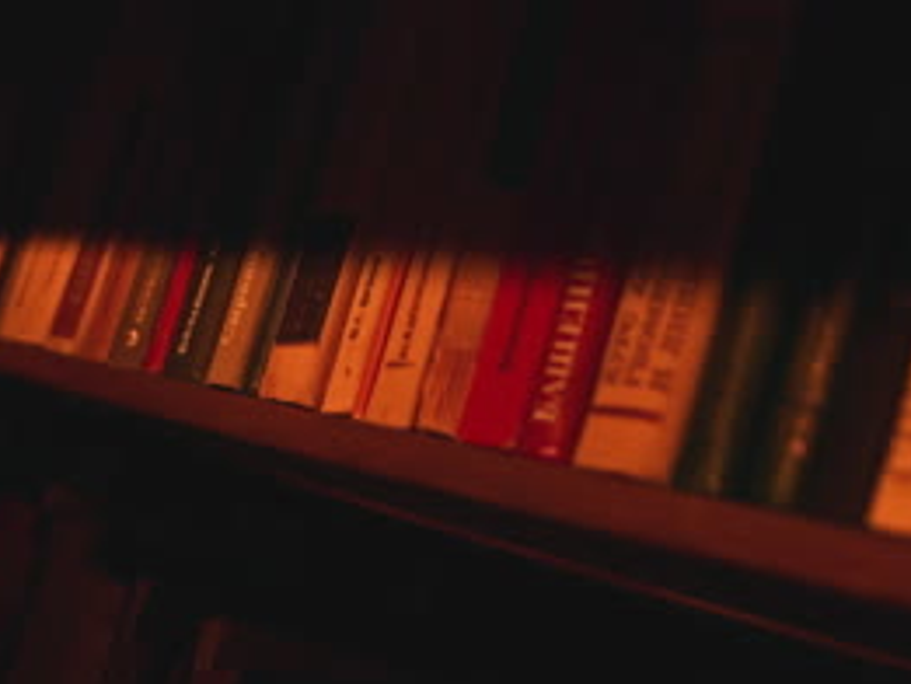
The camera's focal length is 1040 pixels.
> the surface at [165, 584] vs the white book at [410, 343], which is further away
the surface at [165, 584]
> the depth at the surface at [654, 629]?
84.5 centimetres
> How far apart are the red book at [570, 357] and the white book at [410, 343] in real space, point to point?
12.1 centimetres
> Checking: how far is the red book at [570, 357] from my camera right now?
62.5 centimetres
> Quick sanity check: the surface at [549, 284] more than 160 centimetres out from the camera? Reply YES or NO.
NO
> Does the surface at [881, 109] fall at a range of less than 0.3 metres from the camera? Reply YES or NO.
NO
